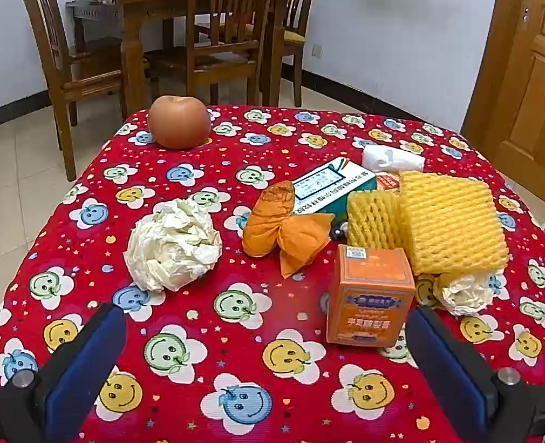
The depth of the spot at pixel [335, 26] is 187.4 cm.
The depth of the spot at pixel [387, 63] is 173.2 cm.
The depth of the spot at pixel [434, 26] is 139.7 cm.
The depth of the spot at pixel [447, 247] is 19.7 cm.
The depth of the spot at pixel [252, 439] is 14.9 cm.
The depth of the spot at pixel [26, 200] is 114.5 cm.
